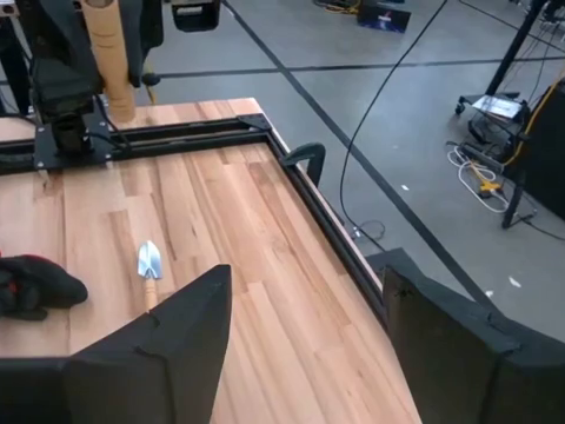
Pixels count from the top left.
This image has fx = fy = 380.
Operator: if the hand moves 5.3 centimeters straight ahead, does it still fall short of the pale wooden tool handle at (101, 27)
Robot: yes
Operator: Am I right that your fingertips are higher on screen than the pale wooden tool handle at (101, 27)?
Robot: no
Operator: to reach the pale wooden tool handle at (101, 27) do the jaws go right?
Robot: no
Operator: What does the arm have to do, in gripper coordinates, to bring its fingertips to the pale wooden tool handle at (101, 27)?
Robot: left: 9.7 centimeters, up: 7.7 centimeters, forward: 11.3 centimeters
